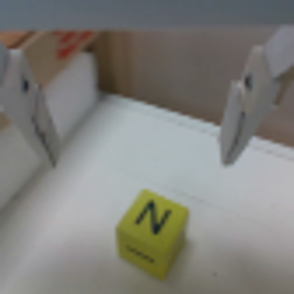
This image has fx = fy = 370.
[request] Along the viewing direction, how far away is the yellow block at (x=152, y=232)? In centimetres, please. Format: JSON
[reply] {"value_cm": 21.7}
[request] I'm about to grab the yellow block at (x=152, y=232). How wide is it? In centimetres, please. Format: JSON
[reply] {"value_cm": 3.5}
